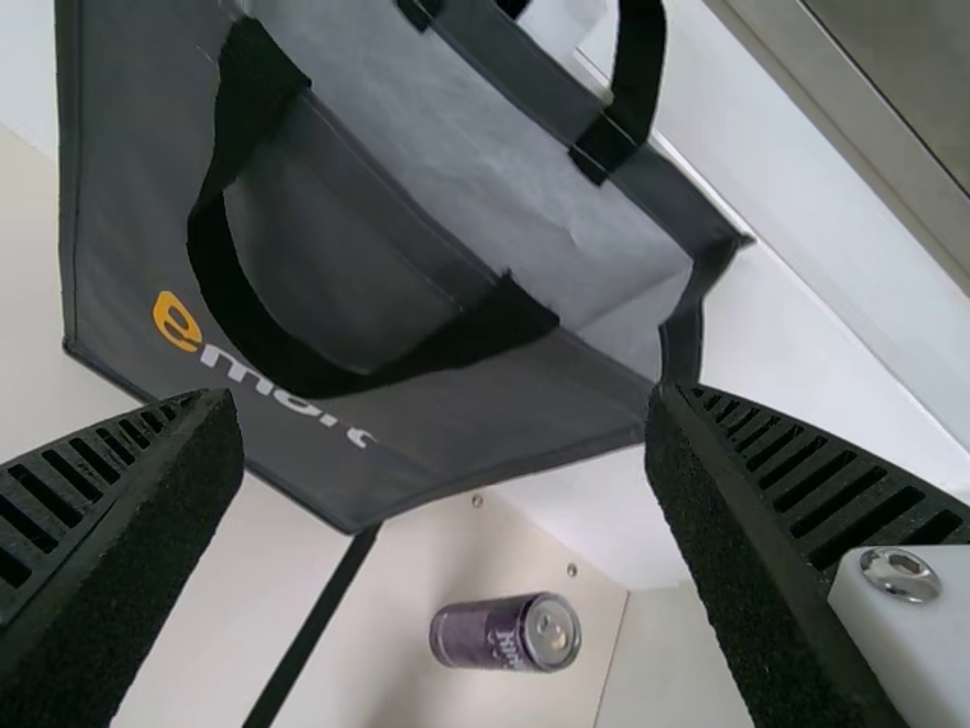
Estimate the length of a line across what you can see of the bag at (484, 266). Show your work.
Real size ~ 39.9 cm
Opposite edges: (61, 266), (723, 266)
Size in the image = 723 - 61 = 662 px
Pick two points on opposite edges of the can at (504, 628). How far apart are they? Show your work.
Real size ~ 5.3 cm
Opposite edges: (504, 598), (504, 669)
Size in the image = 669 - 598 = 71 px
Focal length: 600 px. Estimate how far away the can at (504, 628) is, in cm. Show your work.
Distance from the camera = focal length * real size / size in the image = 600 * 5.3 / 71 = 44.8 cm
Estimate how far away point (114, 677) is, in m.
0.07
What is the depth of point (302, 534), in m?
0.52
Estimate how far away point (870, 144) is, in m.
0.41
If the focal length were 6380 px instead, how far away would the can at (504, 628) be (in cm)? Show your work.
Distance from the camera = focal length * real size / size in the image = 6380 * 5.3 / 71 = 476.3 cm
